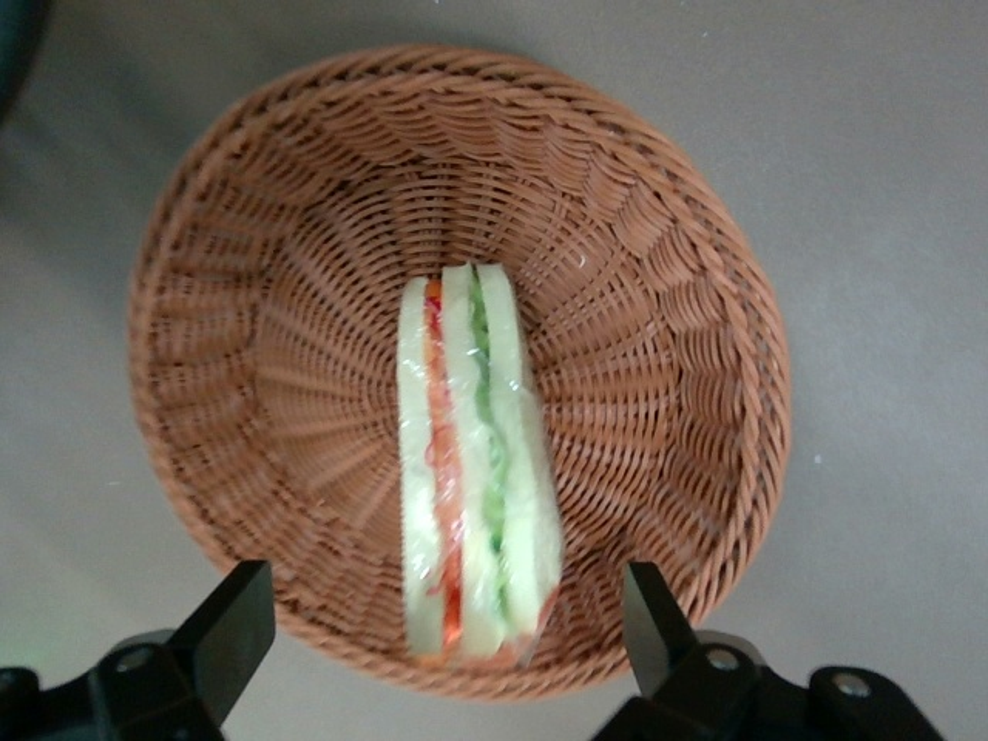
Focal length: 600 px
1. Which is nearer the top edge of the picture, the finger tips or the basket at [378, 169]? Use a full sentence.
The basket at [378, 169] is nearer the top of the picture than the finger tips.
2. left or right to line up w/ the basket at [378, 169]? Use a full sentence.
From the hand's current position, the basket at [378, 169] is to the left.
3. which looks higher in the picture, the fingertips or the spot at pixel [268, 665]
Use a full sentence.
In the picture, the fingertips appear higher than the spot at pixel [268, 665].
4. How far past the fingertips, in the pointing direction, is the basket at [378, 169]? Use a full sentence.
The approach depth from the fingertips to the basket at [378, 169] is about 13.1cm.
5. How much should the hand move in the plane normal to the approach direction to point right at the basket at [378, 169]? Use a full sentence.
The sideways and vertical offset from the gripper's axis to the basket at [378, 169] is 4.1cm left and 12.8cm up.
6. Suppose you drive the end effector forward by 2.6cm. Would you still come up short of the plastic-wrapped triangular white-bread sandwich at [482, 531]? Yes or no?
Yes
